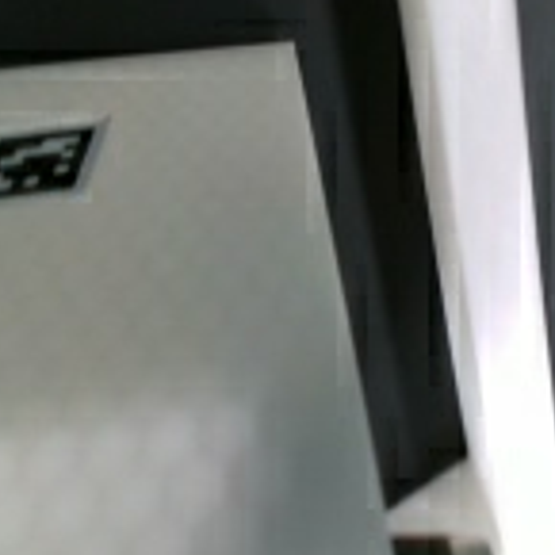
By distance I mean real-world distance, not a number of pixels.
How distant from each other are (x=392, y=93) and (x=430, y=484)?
0.281ft

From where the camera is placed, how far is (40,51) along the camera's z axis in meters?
0.163

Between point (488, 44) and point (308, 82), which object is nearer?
point (488, 44)

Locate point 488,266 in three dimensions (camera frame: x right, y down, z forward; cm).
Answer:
(5.6, -0.2, 15.9)

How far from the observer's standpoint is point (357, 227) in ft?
0.610

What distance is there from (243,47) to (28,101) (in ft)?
0.186

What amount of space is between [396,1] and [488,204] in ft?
0.139

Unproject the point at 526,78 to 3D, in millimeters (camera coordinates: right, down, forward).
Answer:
(76, -34, 179)

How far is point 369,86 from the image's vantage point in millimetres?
175

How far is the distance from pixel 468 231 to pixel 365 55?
4.2cm

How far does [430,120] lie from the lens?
0.522ft

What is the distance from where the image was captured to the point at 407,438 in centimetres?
20.9

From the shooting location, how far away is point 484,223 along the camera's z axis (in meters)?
0.155

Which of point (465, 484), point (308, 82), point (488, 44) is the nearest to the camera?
point (488, 44)

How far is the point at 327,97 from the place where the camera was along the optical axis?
6.85 inches

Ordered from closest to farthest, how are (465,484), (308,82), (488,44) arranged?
(488,44), (308,82), (465,484)

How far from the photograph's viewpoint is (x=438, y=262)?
0.190 m

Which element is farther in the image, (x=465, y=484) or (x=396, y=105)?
(x=465, y=484)

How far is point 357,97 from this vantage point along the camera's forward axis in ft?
0.574

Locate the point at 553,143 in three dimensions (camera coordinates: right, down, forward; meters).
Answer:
(0.087, -0.024, 0.186)

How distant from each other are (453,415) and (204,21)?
0.375 feet

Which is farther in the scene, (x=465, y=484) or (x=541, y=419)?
(x=465, y=484)
